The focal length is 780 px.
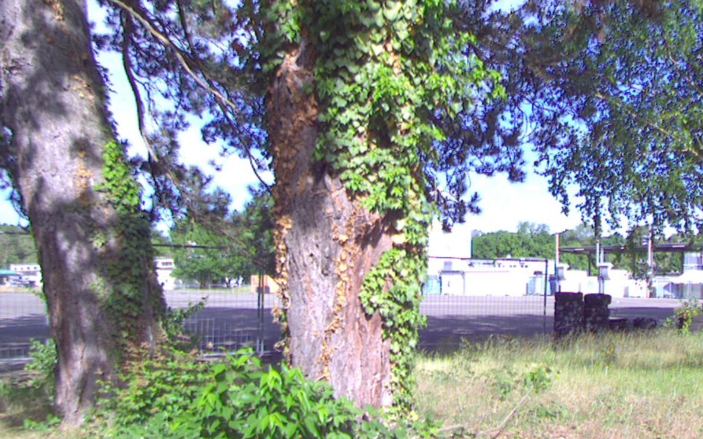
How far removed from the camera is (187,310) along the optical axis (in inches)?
432

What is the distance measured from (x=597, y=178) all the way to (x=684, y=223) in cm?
201

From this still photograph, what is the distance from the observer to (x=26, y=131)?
6.07m

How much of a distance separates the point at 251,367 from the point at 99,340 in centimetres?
203

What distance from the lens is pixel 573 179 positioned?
45.5 ft

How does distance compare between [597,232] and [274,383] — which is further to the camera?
[597,232]

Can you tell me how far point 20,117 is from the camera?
610 cm

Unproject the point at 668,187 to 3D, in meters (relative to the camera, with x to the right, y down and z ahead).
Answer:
(5.32, -0.52, 12.86)

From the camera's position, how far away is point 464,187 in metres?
12.5

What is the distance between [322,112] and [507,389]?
4.28 meters

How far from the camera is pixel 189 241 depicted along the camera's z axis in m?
11.9

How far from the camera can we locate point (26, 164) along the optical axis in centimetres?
604

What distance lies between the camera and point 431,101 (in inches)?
179

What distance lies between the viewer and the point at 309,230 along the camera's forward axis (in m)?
4.68

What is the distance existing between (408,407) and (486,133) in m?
7.77

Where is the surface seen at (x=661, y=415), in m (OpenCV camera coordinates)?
(2.76, 1.67, 6.68)

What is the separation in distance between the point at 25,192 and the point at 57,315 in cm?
93

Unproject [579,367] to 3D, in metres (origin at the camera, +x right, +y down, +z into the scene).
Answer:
(3.03, 1.88, 10.04)

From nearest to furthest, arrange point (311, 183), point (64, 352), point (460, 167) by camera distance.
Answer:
point (311, 183) → point (64, 352) → point (460, 167)

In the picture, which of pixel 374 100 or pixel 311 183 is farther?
pixel 311 183

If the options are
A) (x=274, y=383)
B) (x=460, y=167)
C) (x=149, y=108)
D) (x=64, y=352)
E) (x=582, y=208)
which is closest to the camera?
(x=274, y=383)

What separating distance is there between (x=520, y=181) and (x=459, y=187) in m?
1.00

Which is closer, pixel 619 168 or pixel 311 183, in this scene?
pixel 311 183
